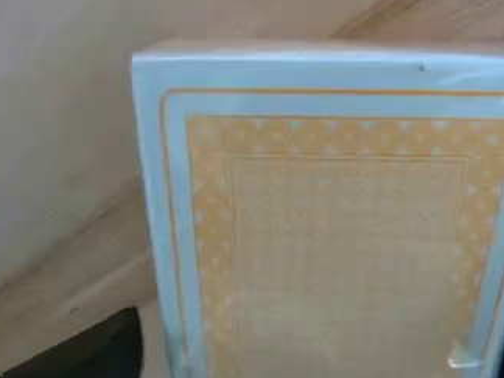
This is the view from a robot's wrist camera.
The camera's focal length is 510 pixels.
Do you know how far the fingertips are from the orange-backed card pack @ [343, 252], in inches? 1.2
